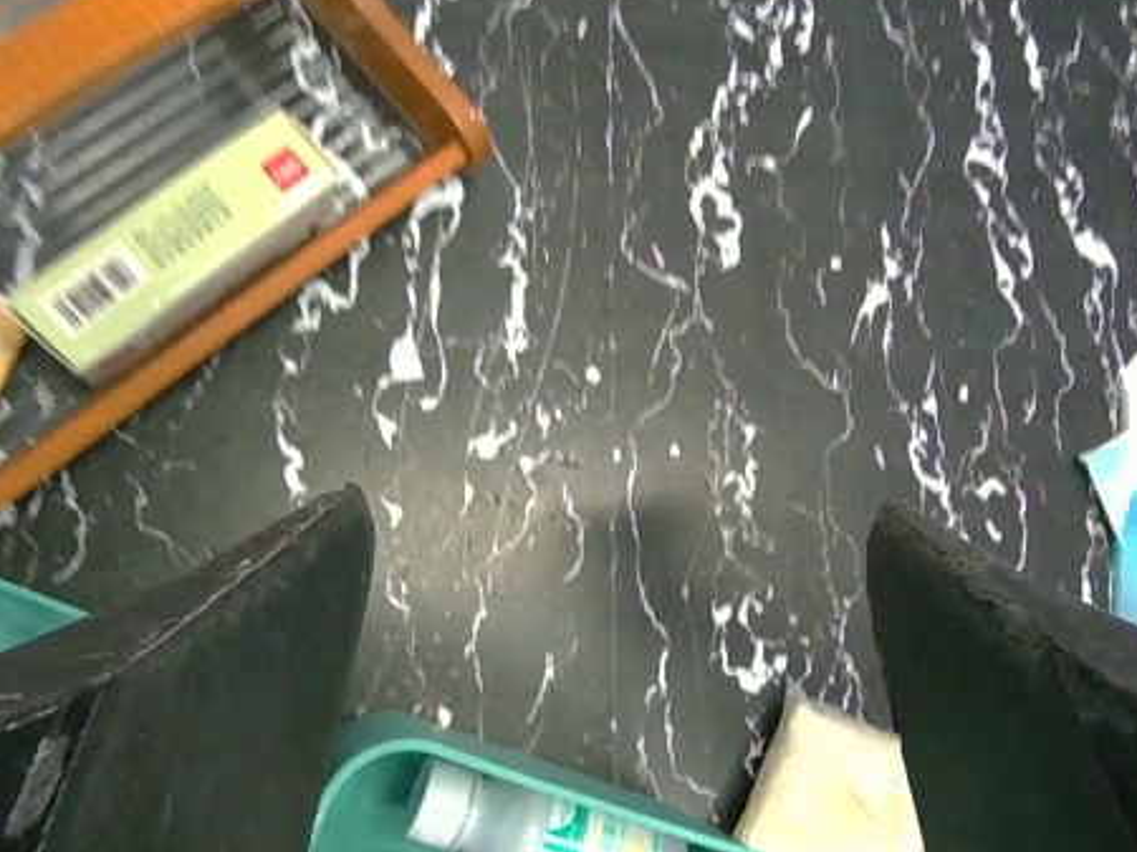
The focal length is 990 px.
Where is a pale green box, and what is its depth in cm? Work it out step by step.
Pixel: (236, 211)
Edges: (46, 348), (317, 149)
Span in pixels = sqrt((317 - 46)**2 + (348 - 149)**2) = 336 px
Actual span ~ 11.2 cm
Distance from the camera = focal length * actual span / span in pixels = 990 * 11.2 / 336 = 33.0 cm
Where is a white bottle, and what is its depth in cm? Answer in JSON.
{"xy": [547, 850], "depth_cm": 34.4}
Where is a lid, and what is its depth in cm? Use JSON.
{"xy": [445, 792], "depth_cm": 34.7}
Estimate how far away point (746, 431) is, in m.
0.448
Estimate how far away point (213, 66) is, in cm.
40.8
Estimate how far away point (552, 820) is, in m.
0.348
